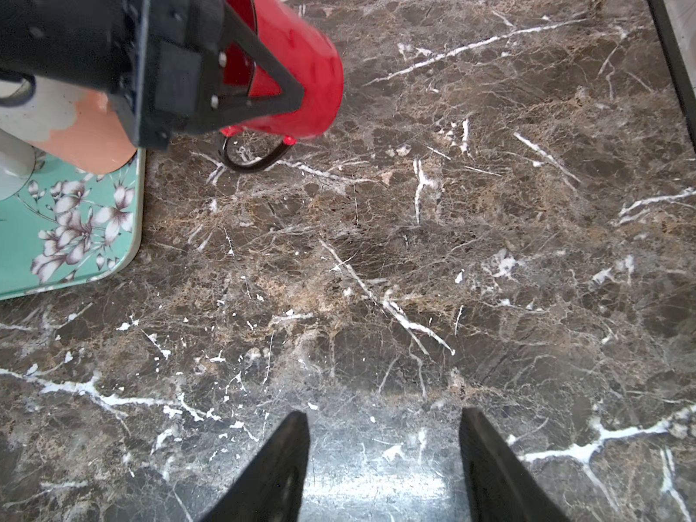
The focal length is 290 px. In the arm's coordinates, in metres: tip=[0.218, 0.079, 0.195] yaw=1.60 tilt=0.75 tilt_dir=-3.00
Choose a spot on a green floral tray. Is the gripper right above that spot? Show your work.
Green floral tray: at (55, 236)
Going straight down, the gripper lands at: (402, 372)
Gap right in the image ≈ -0.391 m
Gap up in the image ≈ 0.138 m
Image right, in the arm's axes = (cos(yaw), sin(yaw)) = (cos(1.60), sin(1.60)) = (-0.029, 1.000)
Image up, in the arm's axes = (-sin(yaw), cos(yaw)) = (-1.000, -0.029)
Move = gap right * image right + gap up * image up = -0.391 * (-0.029, 1.000) + 0.138 * (-1.000, -0.029) = (-0.127, -0.395) m
Goal = tip + move = (0.218, 0.079) + (-0.127, -0.395) = (0.091, -0.316) m
Distance to move = sqrt((-0.127)^2 + (-0.395)^2) = 0.415 m
Lined up (within 0.02 m)? 0.415 >= 0.02, so no
